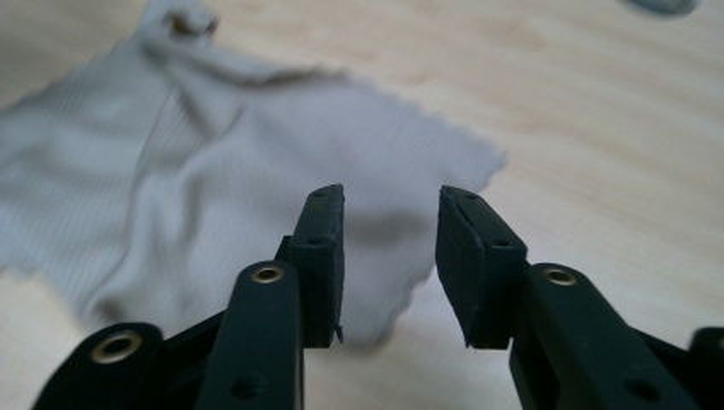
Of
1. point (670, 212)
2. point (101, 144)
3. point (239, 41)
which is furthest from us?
point (239, 41)

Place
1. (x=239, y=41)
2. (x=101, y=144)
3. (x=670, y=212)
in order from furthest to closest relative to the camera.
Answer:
(x=239, y=41) > (x=101, y=144) > (x=670, y=212)

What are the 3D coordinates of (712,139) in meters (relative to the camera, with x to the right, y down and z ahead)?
(0.179, -0.033, 0.188)

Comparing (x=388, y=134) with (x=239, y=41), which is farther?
(x=239, y=41)

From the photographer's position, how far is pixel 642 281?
153mm

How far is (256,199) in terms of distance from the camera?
0.568 feet

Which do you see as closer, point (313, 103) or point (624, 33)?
point (313, 103)

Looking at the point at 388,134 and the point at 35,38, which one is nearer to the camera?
the point at 388,134

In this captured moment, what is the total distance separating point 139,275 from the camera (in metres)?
0.15

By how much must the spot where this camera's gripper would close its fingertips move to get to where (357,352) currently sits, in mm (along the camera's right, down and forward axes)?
(-10, 50, 28)

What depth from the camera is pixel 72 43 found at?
0.23 metres

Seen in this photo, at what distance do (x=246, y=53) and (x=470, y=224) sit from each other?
19.3 cm

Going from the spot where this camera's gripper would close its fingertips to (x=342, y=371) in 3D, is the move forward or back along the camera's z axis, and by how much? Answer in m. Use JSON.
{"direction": "forward", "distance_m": 0.025}

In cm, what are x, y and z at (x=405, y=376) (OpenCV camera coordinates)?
(1.6, 6.3, 13.6)

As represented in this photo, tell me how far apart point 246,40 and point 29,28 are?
140mm

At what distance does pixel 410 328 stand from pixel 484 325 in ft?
0.25

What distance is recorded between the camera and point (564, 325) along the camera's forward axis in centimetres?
5.5

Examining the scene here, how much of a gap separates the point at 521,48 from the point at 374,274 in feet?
0.54

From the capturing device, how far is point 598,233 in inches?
6.43

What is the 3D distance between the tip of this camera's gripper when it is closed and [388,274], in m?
0.05

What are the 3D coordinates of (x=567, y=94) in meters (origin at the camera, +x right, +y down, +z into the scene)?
(0.114, -0.060, 0.203)

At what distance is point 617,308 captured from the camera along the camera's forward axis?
0.15m

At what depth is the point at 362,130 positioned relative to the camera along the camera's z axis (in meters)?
0.19

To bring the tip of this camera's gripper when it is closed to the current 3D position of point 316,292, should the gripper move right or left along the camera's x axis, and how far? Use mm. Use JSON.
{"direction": "left", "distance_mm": 18}

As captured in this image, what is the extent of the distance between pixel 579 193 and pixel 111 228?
0.704 ft

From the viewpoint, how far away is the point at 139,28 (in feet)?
0.77

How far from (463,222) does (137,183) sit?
6.41 inches
